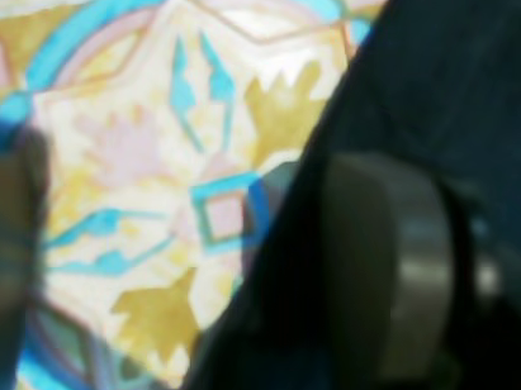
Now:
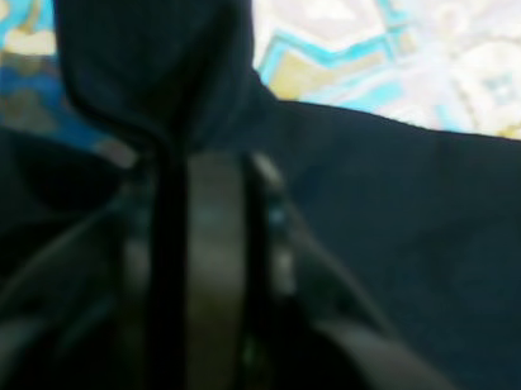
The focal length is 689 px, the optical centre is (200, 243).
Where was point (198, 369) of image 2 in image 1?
moved
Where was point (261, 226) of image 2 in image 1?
on the gripper
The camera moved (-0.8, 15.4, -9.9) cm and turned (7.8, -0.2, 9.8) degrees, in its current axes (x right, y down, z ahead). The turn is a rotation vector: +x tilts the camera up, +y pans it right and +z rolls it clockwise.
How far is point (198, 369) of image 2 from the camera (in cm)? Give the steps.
Match in image 1: it moved, so can't triangulate
Estimated depth ≈ 9.8 cm
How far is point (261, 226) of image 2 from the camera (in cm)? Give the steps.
Match in image 1: it moves with the camera, so can't triangulate
Estimated depth ≈ 10.0 cm
